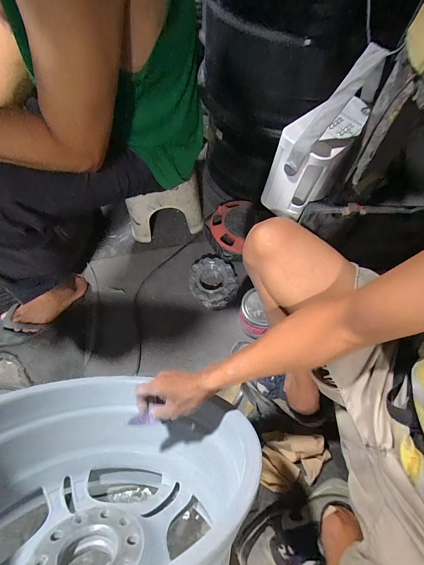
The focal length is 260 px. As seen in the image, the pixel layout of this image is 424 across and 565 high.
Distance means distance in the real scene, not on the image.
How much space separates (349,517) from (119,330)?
644 millimetres

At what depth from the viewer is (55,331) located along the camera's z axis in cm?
71.9

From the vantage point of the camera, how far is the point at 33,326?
70.4 centimetres

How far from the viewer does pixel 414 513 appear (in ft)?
1.000

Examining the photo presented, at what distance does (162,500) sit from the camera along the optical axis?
499 mm

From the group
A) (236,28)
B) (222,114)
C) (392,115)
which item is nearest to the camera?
(392,115)

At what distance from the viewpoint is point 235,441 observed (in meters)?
0.411

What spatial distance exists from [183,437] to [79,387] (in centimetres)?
23.6

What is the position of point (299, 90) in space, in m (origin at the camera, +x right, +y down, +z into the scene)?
(0.191, -0.420, 0.566)

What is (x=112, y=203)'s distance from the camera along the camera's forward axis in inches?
30.42

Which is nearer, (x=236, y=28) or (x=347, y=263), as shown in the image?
(x=347, y=263)

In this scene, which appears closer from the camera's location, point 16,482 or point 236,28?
point 16,482

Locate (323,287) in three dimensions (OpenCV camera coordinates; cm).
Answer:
(17.0, 0.8, 39.6)

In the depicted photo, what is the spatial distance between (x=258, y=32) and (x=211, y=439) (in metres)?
0.768

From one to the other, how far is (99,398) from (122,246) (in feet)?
1.541

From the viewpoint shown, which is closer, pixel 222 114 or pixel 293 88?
pixel 293 88

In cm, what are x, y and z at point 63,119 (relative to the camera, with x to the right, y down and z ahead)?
(-19.8, -21.7, 34.5)

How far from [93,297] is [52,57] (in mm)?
581

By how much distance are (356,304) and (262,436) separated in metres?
0.463

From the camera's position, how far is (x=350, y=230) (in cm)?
52.1

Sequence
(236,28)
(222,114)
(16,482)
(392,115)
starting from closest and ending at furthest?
1. (392,115)
2. (16,482)
3. (236,28)
4. (222,114)

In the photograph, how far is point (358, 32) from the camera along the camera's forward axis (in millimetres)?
416

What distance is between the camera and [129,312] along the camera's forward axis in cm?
75.1
